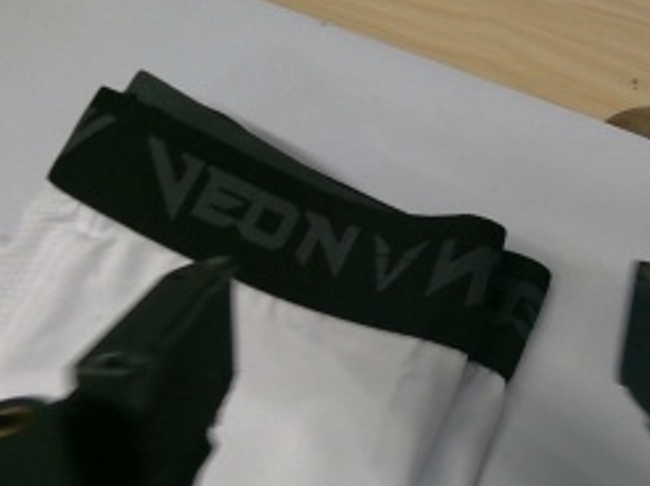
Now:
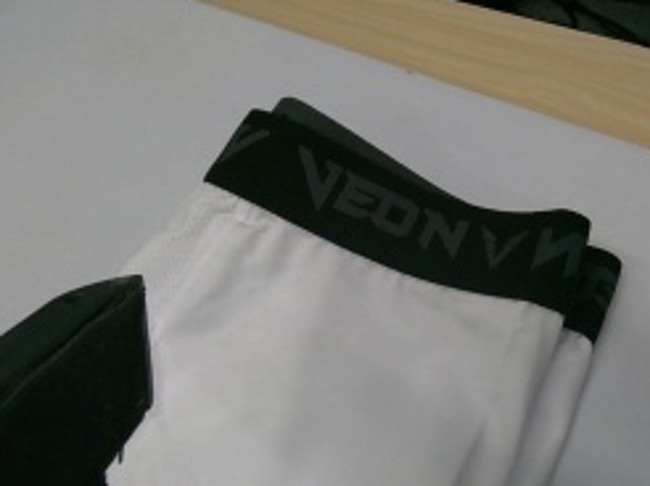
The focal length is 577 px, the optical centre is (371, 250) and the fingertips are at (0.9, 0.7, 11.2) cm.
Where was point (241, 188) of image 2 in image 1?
[83, 191]
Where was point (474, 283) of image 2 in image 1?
[357, 312]
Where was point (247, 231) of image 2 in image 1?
[89, 245]
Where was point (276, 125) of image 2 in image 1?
[124, 108]
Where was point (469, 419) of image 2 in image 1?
out of view
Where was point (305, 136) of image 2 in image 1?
[157, 122]
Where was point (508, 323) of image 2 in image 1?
[395, 366]
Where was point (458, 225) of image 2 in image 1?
[346, 233]
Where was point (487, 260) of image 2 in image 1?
[376, 280]
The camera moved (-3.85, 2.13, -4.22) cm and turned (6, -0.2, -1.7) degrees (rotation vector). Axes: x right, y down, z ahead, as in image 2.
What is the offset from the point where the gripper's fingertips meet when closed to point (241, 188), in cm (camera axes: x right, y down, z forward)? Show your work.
Match in image 1: (83, 191)
Lens distortion: small
Corrected for the turn = (83, 191) rotated by (-6, 0.2, 1.7) degrees = (88, 243)
Disparity in x = 88 - 241 = -153 px
Pixels from centre = 88 - 371 = -283 px
Depth = (focal length * move right - pixels from centre * move ahead) / disparity = (577 * (-3.85) - (-283) * (-4.22)) / (-153) = (-2221.45 - 1194.26) / (-153) = -3415.71 / (-153) = 22.3 cm
Right of the camera = (x - centre x) * depth / focal length = (241 - 371) * 22.3 / 577 = -5.0 cm
Down from the camera = (y - centre y) * depth / focal length = (188 - 250) * 22.3 / 577 = -2.4 cm
Offset = (right, down, depth) - fingertips = (-5.0, -2.4, 22.3) - (0.9, 0.7, 11.2) = (-5.9, -3.1, 11.1) cm
Between the fingers? no
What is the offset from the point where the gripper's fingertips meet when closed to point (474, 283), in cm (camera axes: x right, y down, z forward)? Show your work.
Match in image 1: (357, 312)
Lens distortion: small
Corrected for the turn = (357, 312) rotated by (-6, 0.2, 1.7) degrees = (356, 374)
Disparity in x = 356 - 474 = -118 px
Pixels from centre = 356 - 371 = -15 px
Depth = (focal length * move right - pixels from centre * move ahead) / disparity = (577 * (-3.85) - (-15) * (-4.22)) / (-118) = (-2221.45 - 63.3) / (-118) = -2284.75 / (-118) = 19.4 cm
Right of the camera = (x - centre x) * depth / focal length = (474 - 371) * 19.4 / 577 = 3.5 cm
Down from the camera = (y - centre y) * depth / focal length = (283 - 250) * 19.4 / 577 = 1.1 cm
Offset = (right, down, depth) - fingertips = (3.5, 1.1, 19.4) - (0.9, 0.7, 11.2) = (2.6, 0.4, 8.2) cm
Between the fingers? no
